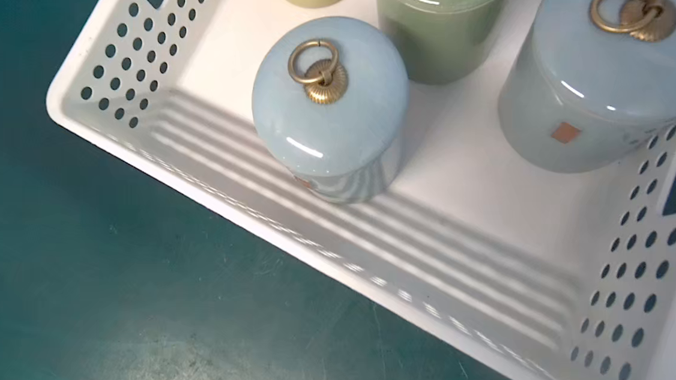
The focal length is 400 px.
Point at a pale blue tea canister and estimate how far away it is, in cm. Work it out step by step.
Location: (332, 87)
Opposite edges: (252, 98), (404, 117)
Size in the image = √((404 − 252)² + (117 − 98)²) = 153 px
Actual size ≈ 7.7 cm
Depth = focal length × actual size / size in the image = 400 × 7.7 / 153 = 20.1 cm
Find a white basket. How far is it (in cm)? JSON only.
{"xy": [492, 247], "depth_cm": 25.7}
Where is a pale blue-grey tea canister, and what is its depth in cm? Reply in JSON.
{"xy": [628, 52], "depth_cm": 17.8}
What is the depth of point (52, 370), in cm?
29.9
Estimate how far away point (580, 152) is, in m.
0.222
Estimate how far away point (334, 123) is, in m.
0.199
